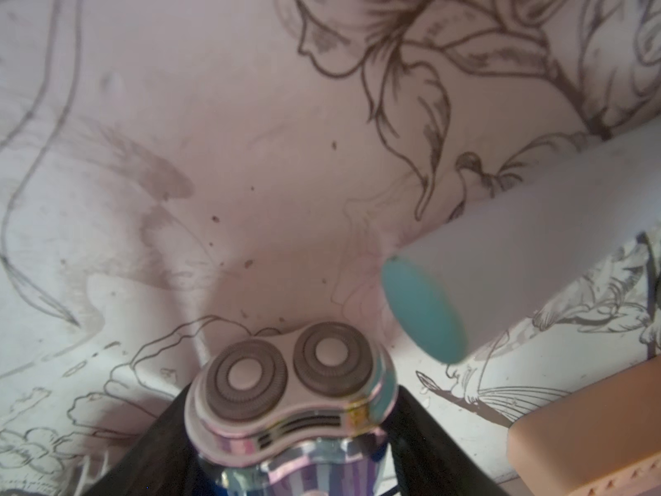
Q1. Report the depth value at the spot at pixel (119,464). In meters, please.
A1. Estimated at 0.06 meters.

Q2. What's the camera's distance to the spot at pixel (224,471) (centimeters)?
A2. 6 centimeters.

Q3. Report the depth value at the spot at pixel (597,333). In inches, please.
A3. It's 6 inches away.

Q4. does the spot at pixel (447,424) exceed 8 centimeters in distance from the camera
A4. yes

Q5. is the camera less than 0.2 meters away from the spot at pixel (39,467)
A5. yes

